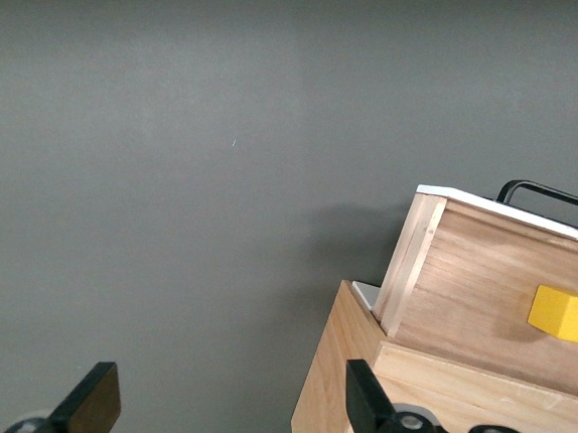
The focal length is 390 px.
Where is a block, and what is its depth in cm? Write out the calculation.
Position in the image: (554, 309)
Endpoints: (551, 334), (562, 290)
Size in pixels = sqrt((562 - 551)^2 + (334 - 290)^2) = 45 px
Physical size ≈ 4.8 cm
Depth = focal length * physical size / size in pixels = 390 * 4.8 / 45 = 41.6 cm
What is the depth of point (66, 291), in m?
0.600
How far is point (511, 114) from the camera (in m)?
0.529
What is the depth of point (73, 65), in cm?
52.9
